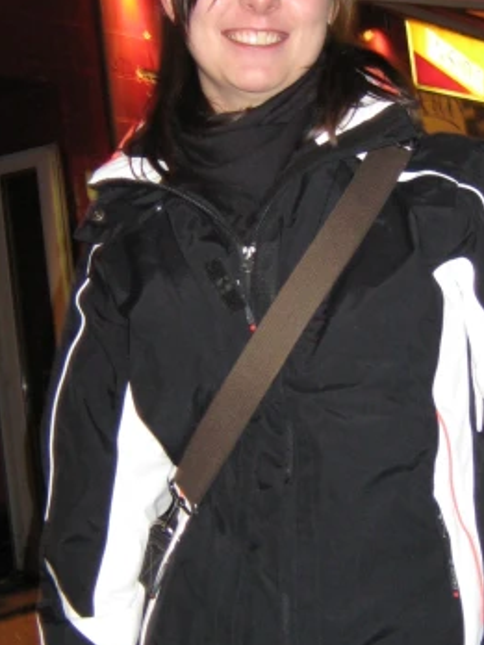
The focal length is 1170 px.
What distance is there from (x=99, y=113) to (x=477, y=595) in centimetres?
649

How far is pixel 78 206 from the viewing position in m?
7.74

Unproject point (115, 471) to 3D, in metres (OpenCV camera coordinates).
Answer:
(-0.20, 0.23, 1.84)

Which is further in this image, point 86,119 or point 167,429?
point 86,119

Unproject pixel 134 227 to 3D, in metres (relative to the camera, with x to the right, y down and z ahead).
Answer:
(-0.17, -0.15, 1.87)

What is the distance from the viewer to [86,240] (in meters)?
1.96

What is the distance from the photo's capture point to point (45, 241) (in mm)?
7703

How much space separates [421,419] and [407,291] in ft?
0.61

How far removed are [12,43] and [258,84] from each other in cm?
565

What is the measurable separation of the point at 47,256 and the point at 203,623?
6210 mm

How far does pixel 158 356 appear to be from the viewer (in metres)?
1.78

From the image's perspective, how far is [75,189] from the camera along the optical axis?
765 centimetres

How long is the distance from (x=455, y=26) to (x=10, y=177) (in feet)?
17.3

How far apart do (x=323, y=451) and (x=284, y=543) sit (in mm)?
138

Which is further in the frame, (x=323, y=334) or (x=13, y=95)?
(x=13, y=95)

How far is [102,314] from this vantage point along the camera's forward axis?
1866mm

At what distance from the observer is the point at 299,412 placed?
1.65m

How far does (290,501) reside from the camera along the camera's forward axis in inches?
64.0

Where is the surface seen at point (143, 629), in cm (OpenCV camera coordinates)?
(-15, 46, 178)

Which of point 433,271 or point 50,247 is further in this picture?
point 50,247

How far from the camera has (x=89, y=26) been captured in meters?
7.78
